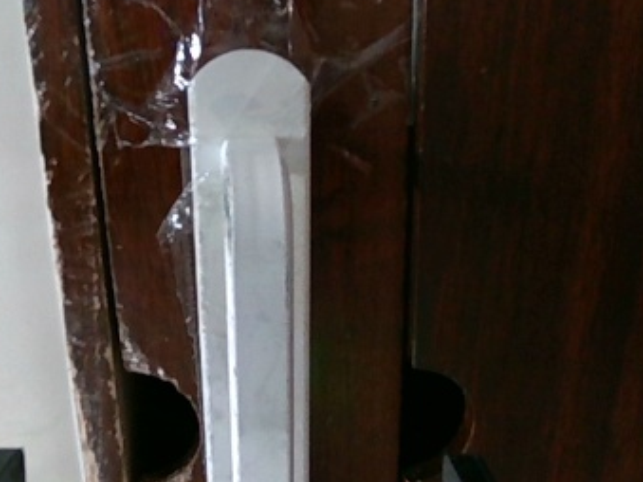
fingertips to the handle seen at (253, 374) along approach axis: 0.4 in
